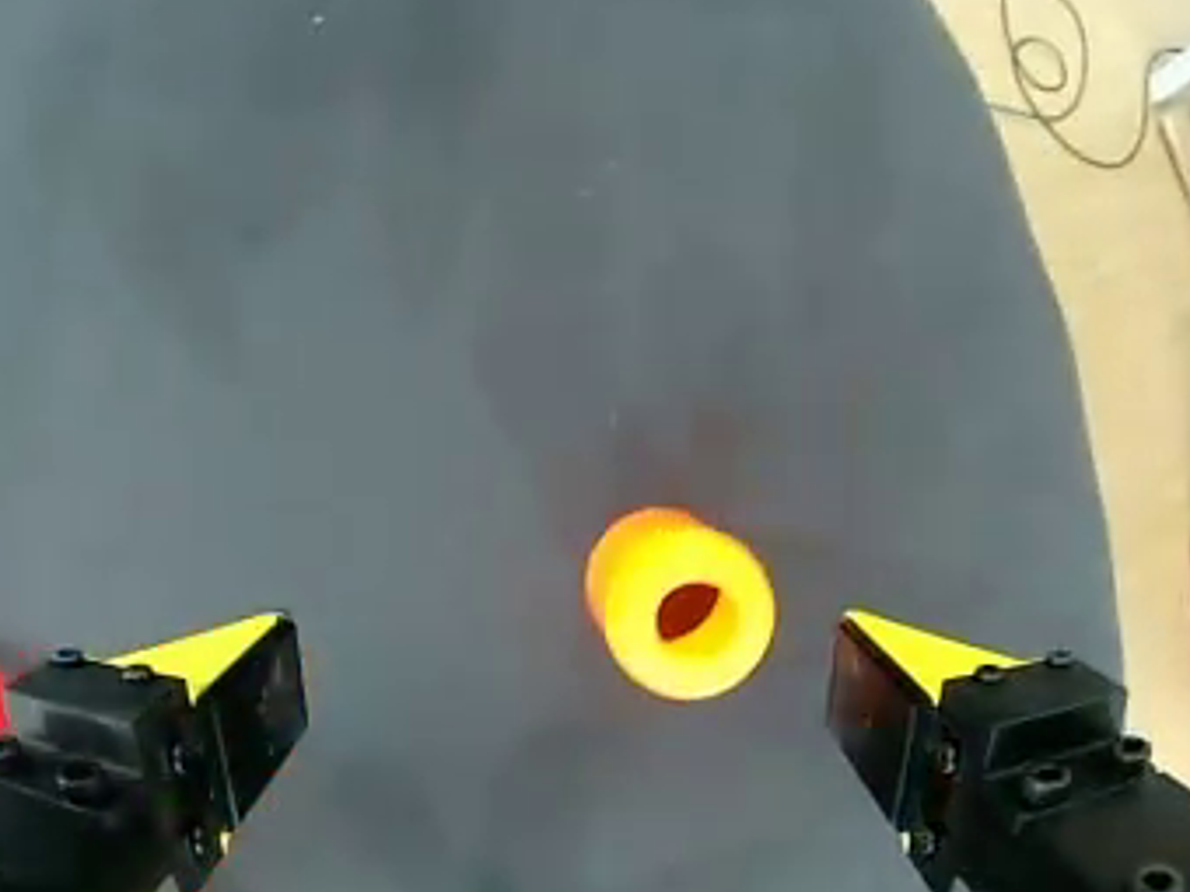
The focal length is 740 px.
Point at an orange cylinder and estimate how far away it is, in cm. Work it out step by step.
Location: (677, 592)
Edge pixels: (617, 662), (736, 544)
Size in pixels = √((736 − 617)² + (662 − 544)²) = 168 px
Actual size ≈ 2.8 cm
Depth = focal length × actual size / size in pixels = 740 × 2.8 / 168 = 12.3 cm
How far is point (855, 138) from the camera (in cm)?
17.4
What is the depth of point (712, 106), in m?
0.175
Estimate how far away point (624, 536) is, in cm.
14.8
